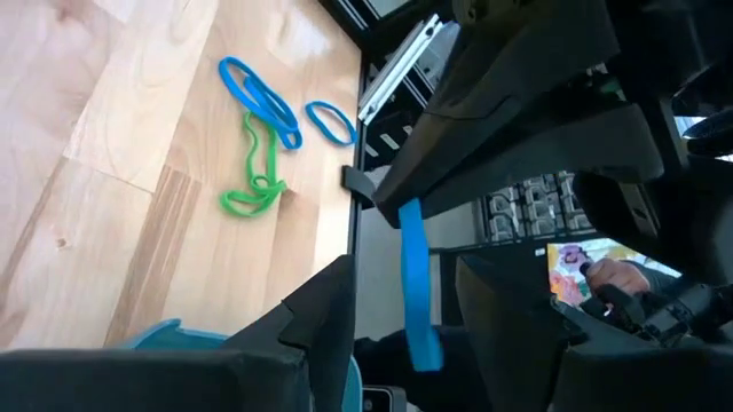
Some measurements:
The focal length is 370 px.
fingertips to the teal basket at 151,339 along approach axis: 2.8 cm.
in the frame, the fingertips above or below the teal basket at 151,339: Above.
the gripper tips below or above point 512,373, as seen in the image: Above.
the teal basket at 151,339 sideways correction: Left: 10.0 cm.
